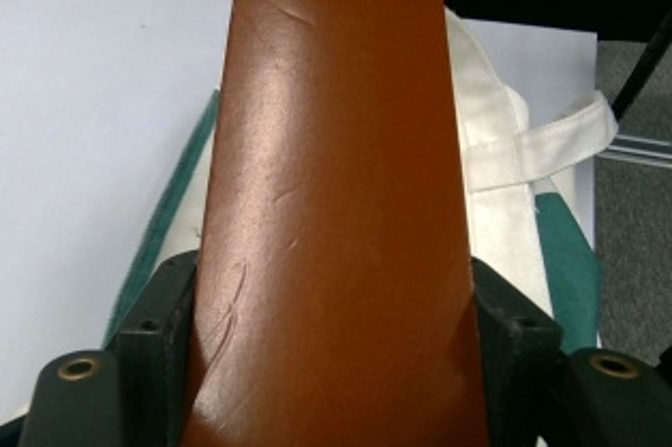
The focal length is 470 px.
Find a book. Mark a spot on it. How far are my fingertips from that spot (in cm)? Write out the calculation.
Where the fingertips would meet: at (309, 287), depth ≈ 11.4 cm
Book: at (341, 268), depth ≈ 8.3 cm
Forward = object depth - fingertip depth = 8.3 - 11.4 = -3.1 cm
Right of the fingertips ≈ 0.3 cm
Down from the fingertips ≈ -0.5 cm
Total distance = sqrt(forward^2 + right^2 + down^2) = sqrt((-3.1)^2 + 0.3^2 + (-0.5)^2) = 3.2 cm
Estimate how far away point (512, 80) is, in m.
0.314
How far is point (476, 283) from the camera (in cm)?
8.5
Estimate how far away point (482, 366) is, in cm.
7.8
